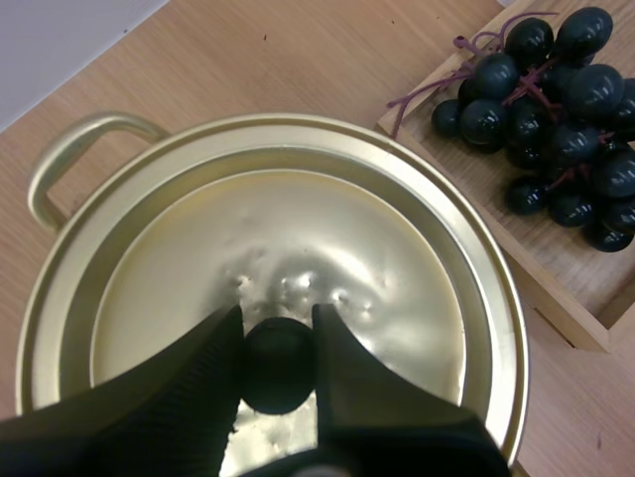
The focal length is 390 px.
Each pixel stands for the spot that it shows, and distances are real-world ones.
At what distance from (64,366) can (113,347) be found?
1.5 centimetres

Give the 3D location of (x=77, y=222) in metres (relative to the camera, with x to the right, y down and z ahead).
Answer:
(-0.087, -0.005, 0.135)

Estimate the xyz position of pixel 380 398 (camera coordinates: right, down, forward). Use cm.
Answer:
(1.0, 2.8, 6.6)

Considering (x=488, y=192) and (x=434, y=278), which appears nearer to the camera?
(x=434, y=278)

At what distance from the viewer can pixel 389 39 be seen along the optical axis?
0.23 metres

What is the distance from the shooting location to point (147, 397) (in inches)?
2.67

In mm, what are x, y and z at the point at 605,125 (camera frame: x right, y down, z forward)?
(124, -49, 169)

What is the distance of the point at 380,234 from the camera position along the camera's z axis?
14.6 centimetres

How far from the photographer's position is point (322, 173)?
14.7cm

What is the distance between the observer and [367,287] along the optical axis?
0.474 feet

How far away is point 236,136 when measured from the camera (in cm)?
14.4

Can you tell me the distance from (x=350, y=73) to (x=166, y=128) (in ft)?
0.37

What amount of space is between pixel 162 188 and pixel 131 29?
0.483 feet

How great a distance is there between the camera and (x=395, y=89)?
228mm

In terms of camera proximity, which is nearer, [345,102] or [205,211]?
[205,211]

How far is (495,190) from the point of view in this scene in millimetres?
212

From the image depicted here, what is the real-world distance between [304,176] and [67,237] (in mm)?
86

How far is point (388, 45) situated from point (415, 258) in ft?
0.50

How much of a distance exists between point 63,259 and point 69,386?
43 mm

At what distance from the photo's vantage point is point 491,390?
0.14 metres

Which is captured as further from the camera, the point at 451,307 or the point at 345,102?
the point at 345,102
